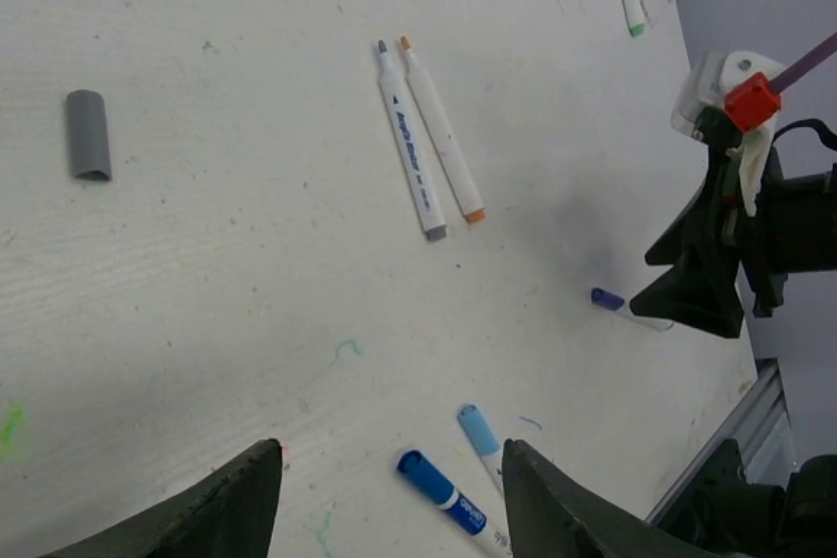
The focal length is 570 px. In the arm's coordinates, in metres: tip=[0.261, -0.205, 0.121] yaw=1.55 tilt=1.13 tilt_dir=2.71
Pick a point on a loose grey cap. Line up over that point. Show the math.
Loose grey cap: pixel (88, 133)
Where the gripper would land: (223, 439)
Error right in the image ≈ -0.059 m
Error up in the image ≈ 0.110 m
Image right, in the arm's axes = (cos(yaw), sin(yaw)) = (cos(1.55), sin(1.55)) = (0.021, 1.000)
Image up, in the arm's axes = (-sin(yaw), cos(yaw)) = (-1.000, 0.021)
Move = error right * image right + error up * image up = -0.059 * (0.021, 1.000) + 0.110 * (-1.000, 0.021) = (-0.111, -0.057) m
Target = tip + move = (0.261, -0.205) + (-0.111, -0.057) = (0.150, -0.262) m
Length of the move = sqrt((-0.111)^2 + (-0.057)^2) = 0.125 m
Lined up already (within 0.02 m)? 0.125 >= 0.02, so no
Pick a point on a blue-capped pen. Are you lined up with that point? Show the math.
Blue-capped pen: pixel (453, 503)
Where the gripper would land: (223, 439)
Error right in the image ≈ 0.123 m
Error up in the image ≈ -0.035 m
Image right, in the arm's axes = (cos(yaw), sin(yaw)) = (cos(1.55), sin(1.55)) = (0.021, 1.000)
Image up, in the arm's axes = (-sin(yaw), cos(yaw)) = (-1.000, 0.021)
Move = error right * image right + error up * image up = 0.123 * (0.021, 1.000) + (-0.035) * (-1.000, 0.021) = (0.038, 0.122) m
Target = tip + move = (0.261, -0.205) + (0.038, 0.122) = (0.299, -0.083) m
Length of the move = sqrt(0.038^2 + 0.122^2) = 0.128 m
Lined up (within 0.02 m)? 0.128 >= 0.02, so no
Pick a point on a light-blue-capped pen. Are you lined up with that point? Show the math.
Light-blue-capped pen: pixel (482, 435)
Where the gripper would land: (223, 439)
Error right in the image ≈ 0.152 m
Error up in the image ≈ 0.000 m
Image right, in the arm's axes = (cos(yaw), sin(yaw)) = (cos(1.55), sin(1.55)) = (0.021, 1.000)
Image up, in the arm's axes = (-sin(yaw), cos(yaw)) = (-1.000, 0.021)
Move = error right * image right + error up * image up = 0.152 * (0.021, 1.000) + 0.000 * (-1.000, 0.021) = (0.003, 0.152) m
Target = tip + move = (0.261, -0.205) + (0.003, 0.152) = (0.264, -0.053) m
Length of the move = sqrt(0.003^2 + 0.152^2) = 0.152 m
Lined up (within 0.02 m)? 0.152 >= 0.02, so no
